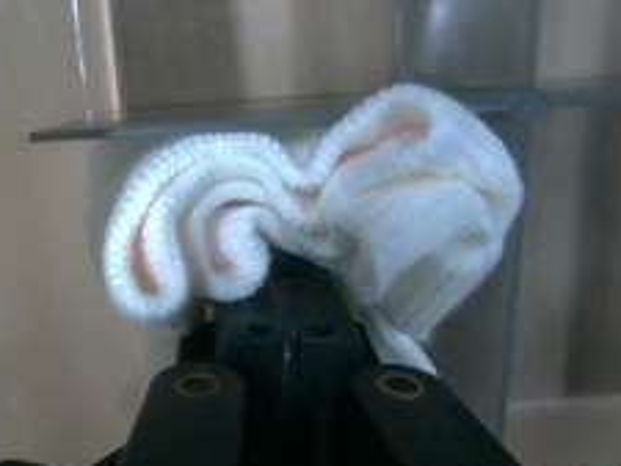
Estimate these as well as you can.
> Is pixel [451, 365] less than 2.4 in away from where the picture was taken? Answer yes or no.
No
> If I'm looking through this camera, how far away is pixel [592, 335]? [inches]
5.9
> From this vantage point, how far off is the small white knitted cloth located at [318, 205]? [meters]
0.100
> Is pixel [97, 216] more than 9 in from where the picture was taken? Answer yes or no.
No
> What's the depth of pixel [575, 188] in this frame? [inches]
5.5
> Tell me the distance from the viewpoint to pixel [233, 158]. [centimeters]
9.5
